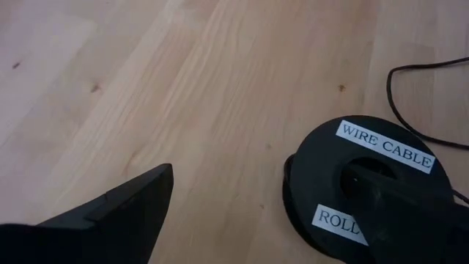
whats the distance gripper tips -> the disc near x=316, y=174
Answer in millimeters.
26 mm

